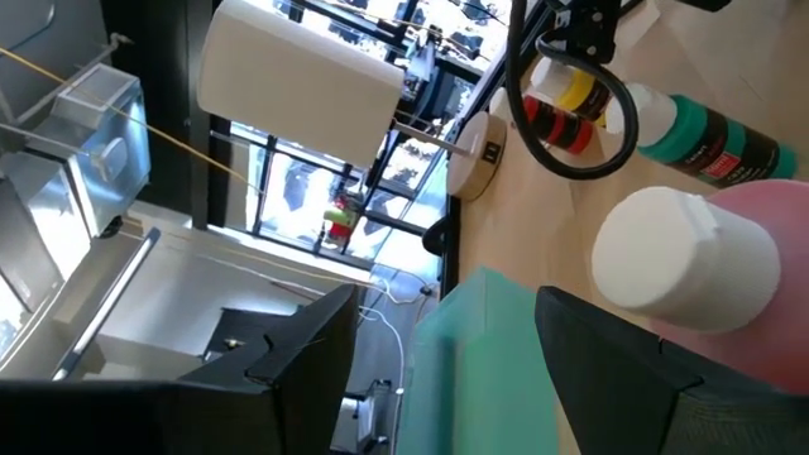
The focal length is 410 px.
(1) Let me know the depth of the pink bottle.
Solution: 7.5 cm.
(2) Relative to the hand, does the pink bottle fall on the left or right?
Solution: Right.
